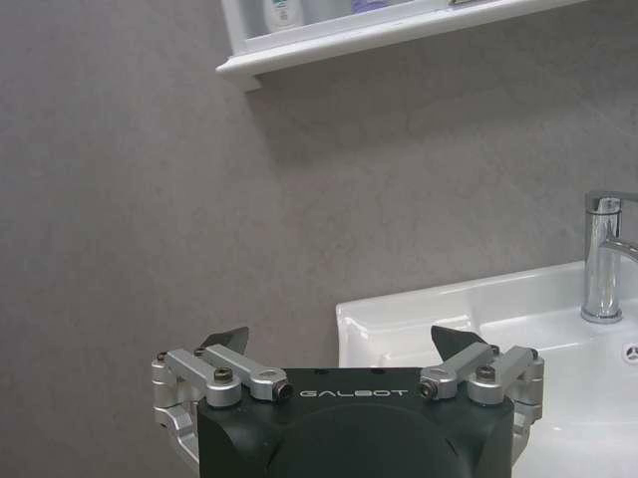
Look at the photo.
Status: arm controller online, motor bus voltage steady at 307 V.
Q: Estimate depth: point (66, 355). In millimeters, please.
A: 724
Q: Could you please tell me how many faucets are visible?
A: One faucet.
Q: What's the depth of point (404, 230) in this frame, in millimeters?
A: 643
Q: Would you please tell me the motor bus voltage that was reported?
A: 307 V
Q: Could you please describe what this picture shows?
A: A dark robot gripper with silver linkages is in front of a grey wall, with a white sink and chrome faucet on the right and a white shelf holding a few items above.
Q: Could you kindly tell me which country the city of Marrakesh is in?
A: Morocco
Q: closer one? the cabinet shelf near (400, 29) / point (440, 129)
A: cabinet shelf near (400, 29)
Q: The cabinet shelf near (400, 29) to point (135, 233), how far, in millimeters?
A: 517
